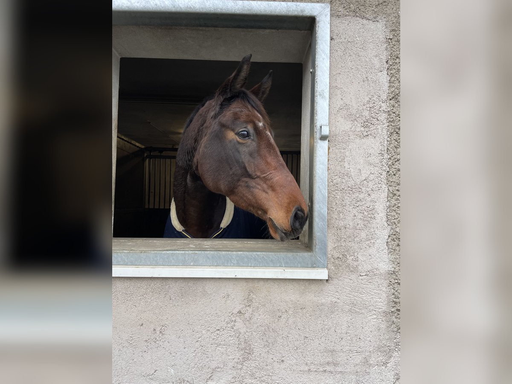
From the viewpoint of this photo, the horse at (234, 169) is 135 cm away.
